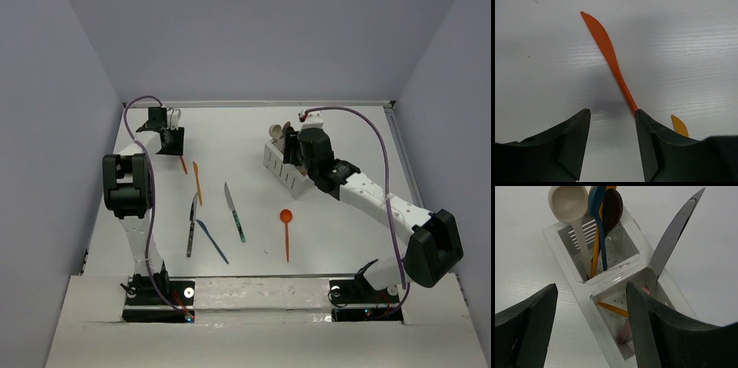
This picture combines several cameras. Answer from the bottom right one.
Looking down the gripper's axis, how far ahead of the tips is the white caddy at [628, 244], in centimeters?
9.5 centimeters
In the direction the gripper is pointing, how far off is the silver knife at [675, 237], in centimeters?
5.1 centimeters
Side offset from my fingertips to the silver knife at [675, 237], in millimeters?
78 millimeters right
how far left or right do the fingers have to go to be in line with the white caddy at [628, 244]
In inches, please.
1.8 inches right
